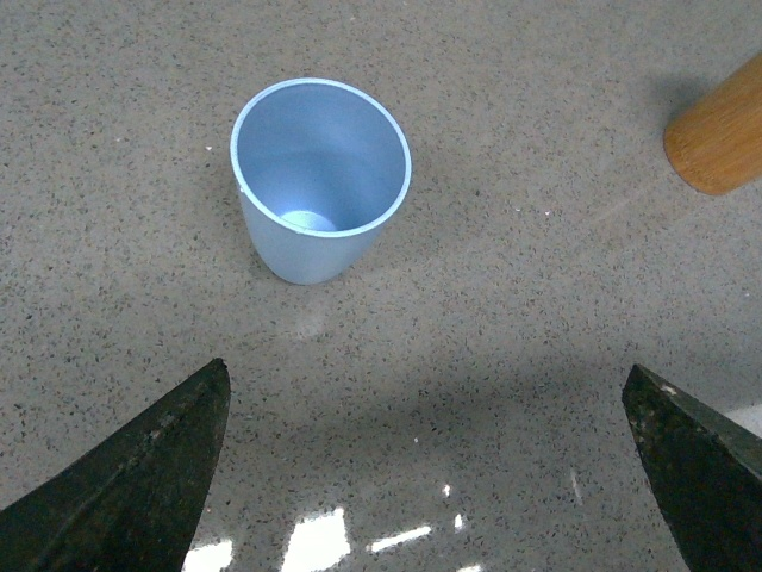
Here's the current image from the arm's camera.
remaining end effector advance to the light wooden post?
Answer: 29.9 cm.
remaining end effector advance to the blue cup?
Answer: 18.4 cm.
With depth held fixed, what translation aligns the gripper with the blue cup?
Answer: Left 4.4 cm, then up 0.3 cm.
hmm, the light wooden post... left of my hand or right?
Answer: Right.
